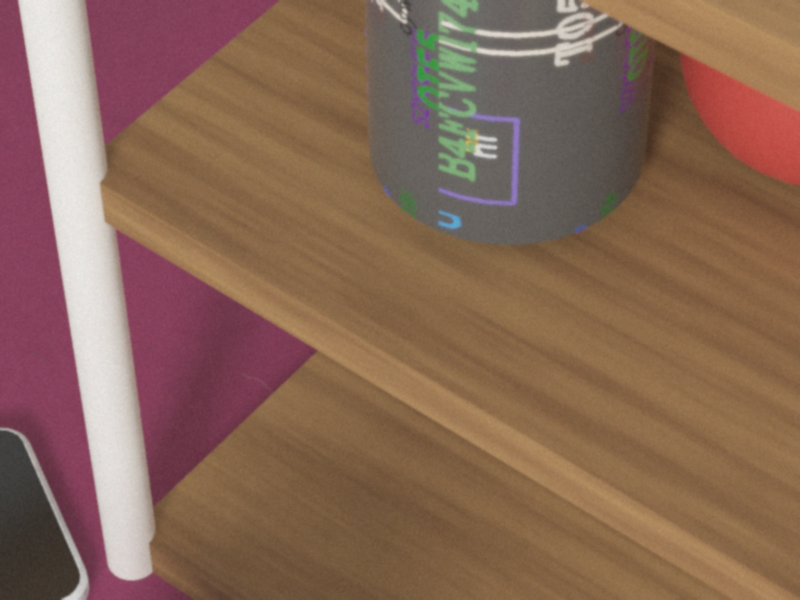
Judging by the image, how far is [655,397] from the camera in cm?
65.0

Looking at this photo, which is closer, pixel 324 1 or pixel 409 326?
pixel 409 326

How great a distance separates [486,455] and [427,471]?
2.0 centimetres

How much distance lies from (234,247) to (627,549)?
19.9 cm

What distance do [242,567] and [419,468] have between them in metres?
0.07

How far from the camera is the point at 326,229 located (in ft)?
2.26

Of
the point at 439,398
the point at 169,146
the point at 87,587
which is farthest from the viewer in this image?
the point at 87,587

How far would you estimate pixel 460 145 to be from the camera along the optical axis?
2.141 feet

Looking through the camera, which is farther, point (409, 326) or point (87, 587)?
point (87, 587)

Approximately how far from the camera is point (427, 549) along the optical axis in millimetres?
820

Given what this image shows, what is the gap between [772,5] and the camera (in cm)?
50.4

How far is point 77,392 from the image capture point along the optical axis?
88.3cm

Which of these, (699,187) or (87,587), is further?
(87,587)

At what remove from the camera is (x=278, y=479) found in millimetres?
839

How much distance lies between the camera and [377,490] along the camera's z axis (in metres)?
0.83

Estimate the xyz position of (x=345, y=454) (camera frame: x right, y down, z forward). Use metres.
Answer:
(-0.018, 0.050, 0.845)

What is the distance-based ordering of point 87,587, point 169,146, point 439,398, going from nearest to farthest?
point 439,398
point 169,146
point 87,587

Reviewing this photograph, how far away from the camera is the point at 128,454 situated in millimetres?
786

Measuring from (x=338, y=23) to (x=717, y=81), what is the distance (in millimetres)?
128

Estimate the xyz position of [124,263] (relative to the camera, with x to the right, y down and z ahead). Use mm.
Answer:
(-97, -13, 922)

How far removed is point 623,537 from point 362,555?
82 mm

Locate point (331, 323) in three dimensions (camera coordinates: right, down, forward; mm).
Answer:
(-17, 6, 668)

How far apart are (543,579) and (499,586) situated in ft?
0.05
